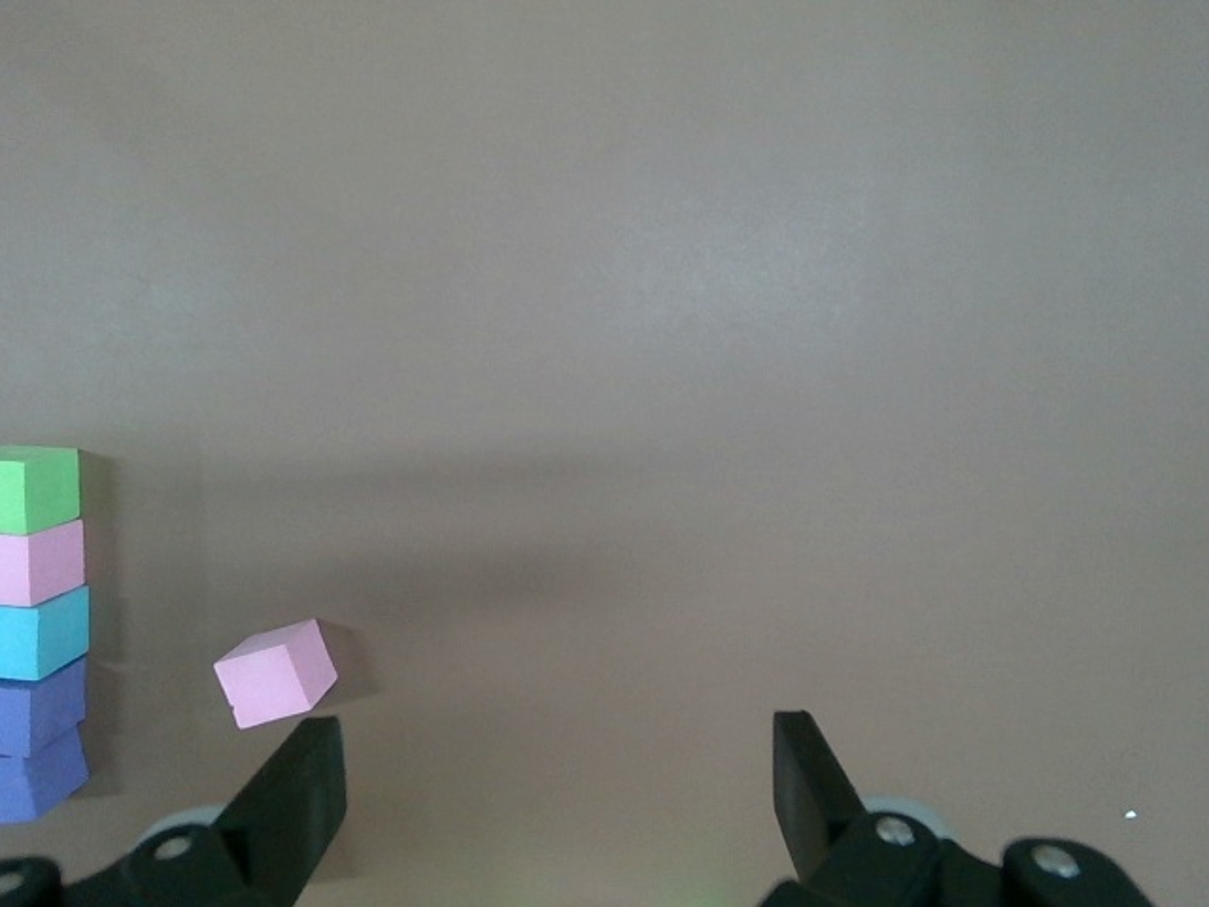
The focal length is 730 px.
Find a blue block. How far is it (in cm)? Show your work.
Position in the image: (44, 637)
Opposite edges: (44, 603), (44, 677)
Size in pixels = 677 - 603 = 74 px
Actual size ~ 6.2 cm
Distance from the camera = focal length * actual size / size in pixels = 730 * 6.2 / 74 = 61.2 cm
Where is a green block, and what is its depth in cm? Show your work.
Position in the image: (40, 477)
Opposite edges: (40, 448), (40, 530)
Size in pixels = 530 - 448 = 82 px
Actual size ~ 6.8 cm
Distance from the camera = focal length * actual size / size in pixels = 730 * 6.8 / 82 = 60.5 cm
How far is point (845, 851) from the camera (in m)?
0.105
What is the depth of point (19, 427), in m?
0.625
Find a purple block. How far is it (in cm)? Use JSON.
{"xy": [40, 709], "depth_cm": 60.1}
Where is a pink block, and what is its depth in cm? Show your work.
Position in the image: (278, 671)
Opposite edges: (261, 633), (291, 714)
Size in pixels = sqrt((291 - 261)**2 + (714 - 633)**2) = 86 px
Actual size ~ 7.5 cm
Distance from the camera = focal length * actual size / size in pixels = 730 * 7.5 / 86 = 63.7 cm
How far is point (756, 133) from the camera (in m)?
0.575
